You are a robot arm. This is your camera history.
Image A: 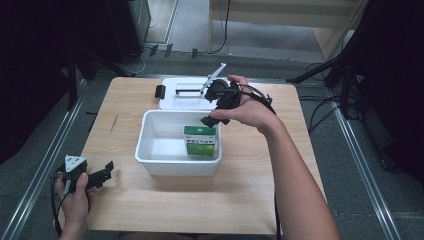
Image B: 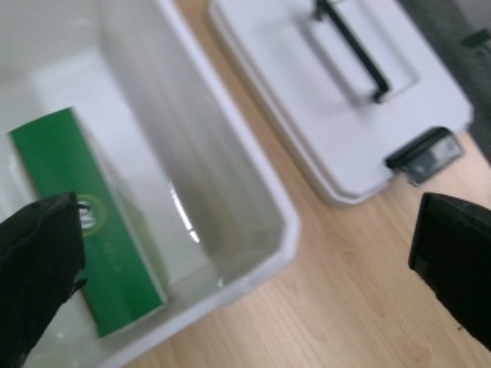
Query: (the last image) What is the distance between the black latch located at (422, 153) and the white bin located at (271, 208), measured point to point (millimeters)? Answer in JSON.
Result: {"answer_mm": 198}
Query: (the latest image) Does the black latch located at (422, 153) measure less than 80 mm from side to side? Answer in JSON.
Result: {"answer": true}
